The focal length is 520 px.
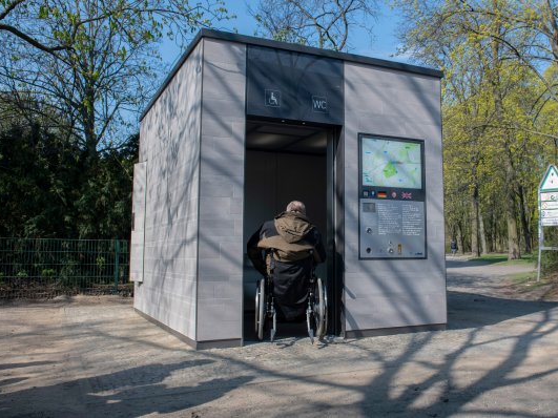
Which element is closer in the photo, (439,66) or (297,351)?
(297,351)

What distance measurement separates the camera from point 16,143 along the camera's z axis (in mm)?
14617

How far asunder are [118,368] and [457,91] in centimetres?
2196

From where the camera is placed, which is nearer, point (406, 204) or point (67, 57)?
point (406, 204)

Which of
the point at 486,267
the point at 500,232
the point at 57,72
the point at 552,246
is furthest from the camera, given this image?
the point at 500,232

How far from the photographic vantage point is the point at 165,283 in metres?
8.11

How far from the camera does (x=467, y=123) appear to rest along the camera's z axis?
2137 cm

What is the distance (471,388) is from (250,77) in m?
4.43

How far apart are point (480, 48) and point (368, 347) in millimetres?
13509

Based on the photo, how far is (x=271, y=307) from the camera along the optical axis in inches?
250

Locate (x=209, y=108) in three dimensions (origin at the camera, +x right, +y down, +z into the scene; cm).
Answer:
(-87, -126, 657)

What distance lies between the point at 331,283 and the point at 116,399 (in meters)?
3.58

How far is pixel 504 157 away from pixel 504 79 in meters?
7.20

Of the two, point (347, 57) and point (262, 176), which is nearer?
point (347, 57)

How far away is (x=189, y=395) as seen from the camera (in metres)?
4.48

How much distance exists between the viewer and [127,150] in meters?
15.6

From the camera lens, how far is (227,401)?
4.29 metres

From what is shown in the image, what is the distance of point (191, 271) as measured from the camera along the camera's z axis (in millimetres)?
6572

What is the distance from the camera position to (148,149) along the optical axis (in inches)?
401

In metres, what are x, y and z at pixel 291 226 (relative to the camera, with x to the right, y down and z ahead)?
(0.15, 0.21, 6.33)

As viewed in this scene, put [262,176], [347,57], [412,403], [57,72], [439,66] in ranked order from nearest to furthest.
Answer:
[412,403] < [347,57] < [262,176] < [57,72] < [439,66]

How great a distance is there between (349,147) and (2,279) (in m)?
9.79

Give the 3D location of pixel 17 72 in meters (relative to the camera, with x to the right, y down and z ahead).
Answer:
(-8.23, -4.28, 16.27)
